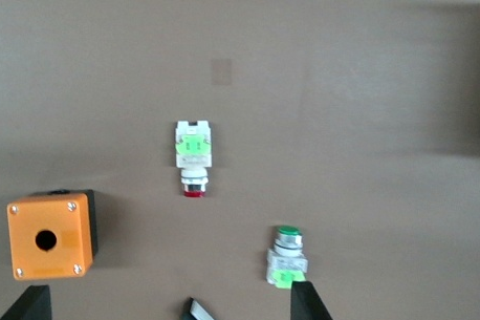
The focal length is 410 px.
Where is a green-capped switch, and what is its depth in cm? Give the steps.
Pixel: (285, 256)
Opposite edges: (285, 289), (289, 226)
Size in pixels = √((289 - 285)² + (289 - 226)²) = 63 px
Actual size ≈ 6.8 cm
Distance from the camera = focal length × actual size / size in pixels = 410 × 6.8 / 63 = 44.3 cm
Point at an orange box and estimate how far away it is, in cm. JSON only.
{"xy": [50, 236], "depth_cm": 41.6}
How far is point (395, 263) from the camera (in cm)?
47.3
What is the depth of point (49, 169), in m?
0.456
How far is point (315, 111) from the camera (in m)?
0.458
